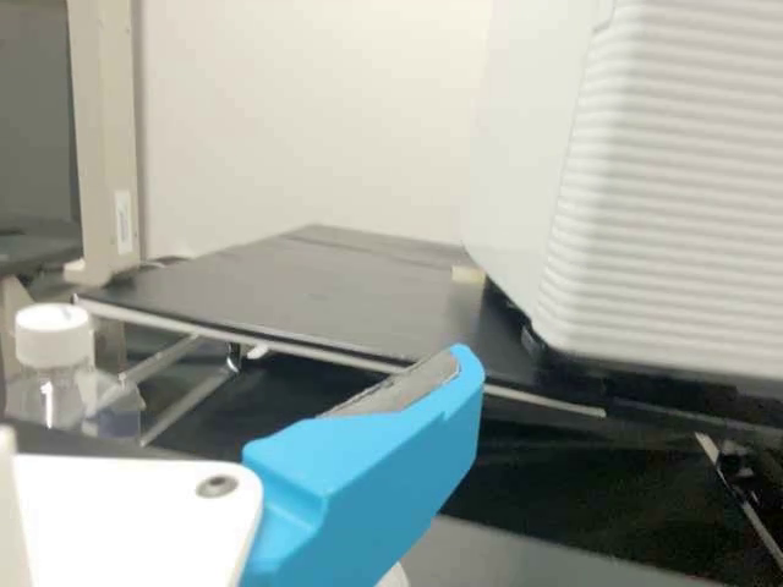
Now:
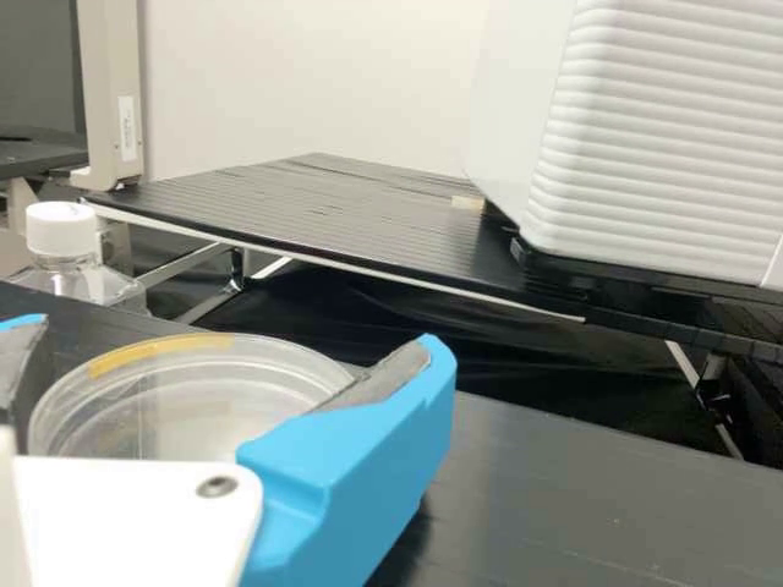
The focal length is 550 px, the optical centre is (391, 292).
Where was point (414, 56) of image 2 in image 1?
[407, 130]
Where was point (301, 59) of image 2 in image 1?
[297, 134]
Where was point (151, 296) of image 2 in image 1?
[143, 386]
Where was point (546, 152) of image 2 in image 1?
[556, 247]
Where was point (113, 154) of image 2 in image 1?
[109, 250]
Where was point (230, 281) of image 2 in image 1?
[227, 361]
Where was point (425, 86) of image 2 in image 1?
[419, 157]
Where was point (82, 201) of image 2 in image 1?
[76, 299]
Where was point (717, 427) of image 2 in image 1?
[743, 507]
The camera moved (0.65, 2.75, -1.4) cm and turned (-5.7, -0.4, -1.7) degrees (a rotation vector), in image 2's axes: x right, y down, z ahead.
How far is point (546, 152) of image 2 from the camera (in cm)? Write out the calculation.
Same point in image 1: (556, 247)
Lens distortion: small
Without the rotation = (556, 247) rotated by (5.7, 0.4, 1.7) degrees = (564, 196)
Shift in y = 196 − 152 = 44 px
Pixels from centre = 196 − 292 = -96 px
Depth = (focal length × move down − pixels from centre × move ahead) / shift = (550 × 2.75 − (-96) × (-1.4)) / 44 = (1512.5 − 134.4) / 44 = 1378.1 / 44 = 31.3 cm
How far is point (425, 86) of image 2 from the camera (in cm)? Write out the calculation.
Same point in image 1: (419, 157)
Lens distortion: small
Without the rotation = (419, 157) rotated by (5.7, 0.4, 1.7) degrees = (429, 98)
Shift in y = 98 − 86 = 12 px
Pixels from centre = 98 − 292 = -194 px
Depth = (focal length × move down − pixels from centre × move ahead) / shift = (550 × 2.75 − (-194) × (-1.4)) / 12 = (1512.5 − 271.6) / 12 = 1240.9 / 12 = 103.4 cm
